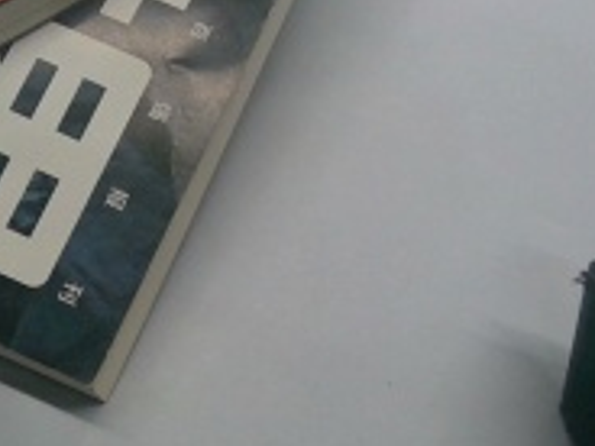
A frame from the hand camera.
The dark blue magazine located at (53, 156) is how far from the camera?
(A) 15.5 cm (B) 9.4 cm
(B)
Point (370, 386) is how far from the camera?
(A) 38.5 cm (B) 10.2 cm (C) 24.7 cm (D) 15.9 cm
(B)
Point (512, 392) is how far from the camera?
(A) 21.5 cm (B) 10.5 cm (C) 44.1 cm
(B)
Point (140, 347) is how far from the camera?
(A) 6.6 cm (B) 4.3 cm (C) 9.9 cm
(C)
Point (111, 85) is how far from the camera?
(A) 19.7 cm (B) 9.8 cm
(B)
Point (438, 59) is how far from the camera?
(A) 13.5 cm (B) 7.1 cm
(A)
